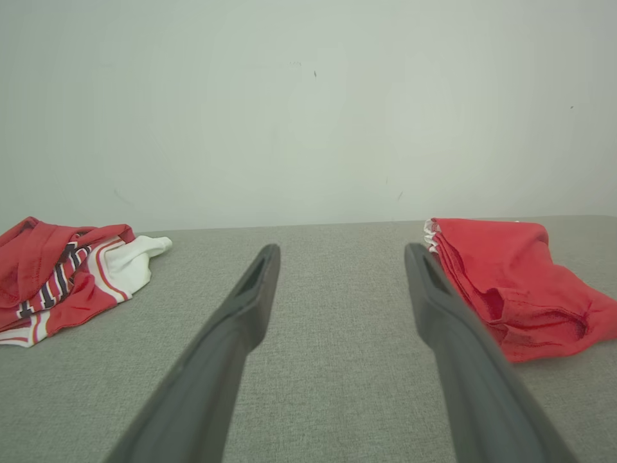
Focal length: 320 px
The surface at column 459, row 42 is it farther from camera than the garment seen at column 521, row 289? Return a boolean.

True

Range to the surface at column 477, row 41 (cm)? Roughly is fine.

About 59 centimetres

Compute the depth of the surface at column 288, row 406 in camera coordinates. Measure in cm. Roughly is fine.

About 22 centimetres

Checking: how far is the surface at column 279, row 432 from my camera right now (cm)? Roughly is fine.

About 21 centimetres

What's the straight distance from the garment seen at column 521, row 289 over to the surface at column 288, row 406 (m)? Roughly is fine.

About 0.21 metres

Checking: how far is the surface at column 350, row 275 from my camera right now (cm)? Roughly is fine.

About 36 centimetres

